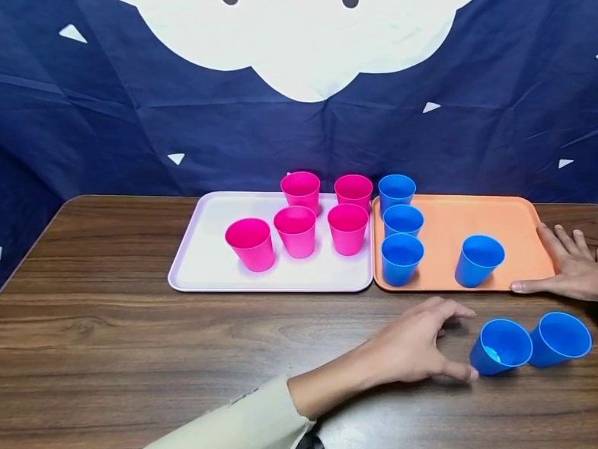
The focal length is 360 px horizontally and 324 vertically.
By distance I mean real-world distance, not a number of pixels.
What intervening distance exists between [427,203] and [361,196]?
0.172 m

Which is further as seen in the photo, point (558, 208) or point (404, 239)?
point (558, 208)

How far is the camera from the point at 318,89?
0.505m

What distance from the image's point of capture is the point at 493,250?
46.2cm

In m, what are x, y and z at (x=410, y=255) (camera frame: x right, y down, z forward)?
(0.160, 0.051, 0.499)

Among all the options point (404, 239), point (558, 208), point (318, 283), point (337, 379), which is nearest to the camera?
point (337, 379)

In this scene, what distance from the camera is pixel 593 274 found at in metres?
0.434

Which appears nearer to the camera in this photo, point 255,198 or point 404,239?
point 404,239

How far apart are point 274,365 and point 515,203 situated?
1.697 feet

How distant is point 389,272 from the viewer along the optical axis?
0.514m

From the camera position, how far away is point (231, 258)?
0.600 metres

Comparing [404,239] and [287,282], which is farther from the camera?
[287,282]

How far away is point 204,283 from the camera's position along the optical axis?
1.889 ft

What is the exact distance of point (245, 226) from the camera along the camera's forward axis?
20.81 inches

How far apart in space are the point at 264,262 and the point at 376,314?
0.621 feet

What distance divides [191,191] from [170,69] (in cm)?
25.4

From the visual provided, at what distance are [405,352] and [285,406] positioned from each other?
0.132m

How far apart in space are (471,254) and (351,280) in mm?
187

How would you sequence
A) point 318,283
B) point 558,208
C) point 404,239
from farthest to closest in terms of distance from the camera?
point 558,208, point 318,283, point 404,239

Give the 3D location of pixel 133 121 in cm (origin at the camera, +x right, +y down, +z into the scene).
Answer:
(-22.8, -16.1, 57.1)

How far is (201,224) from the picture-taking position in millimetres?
643

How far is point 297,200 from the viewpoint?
0.592 meters

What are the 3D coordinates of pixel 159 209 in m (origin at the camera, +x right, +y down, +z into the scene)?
(-0.240, -0.029, 0.703)
